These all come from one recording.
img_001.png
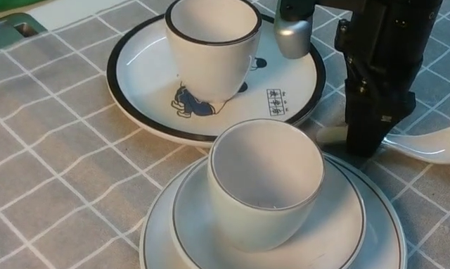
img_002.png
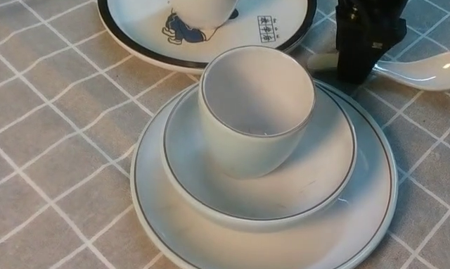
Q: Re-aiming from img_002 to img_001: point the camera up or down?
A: up
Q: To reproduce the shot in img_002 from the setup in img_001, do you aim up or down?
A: down
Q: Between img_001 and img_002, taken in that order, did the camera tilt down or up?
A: down
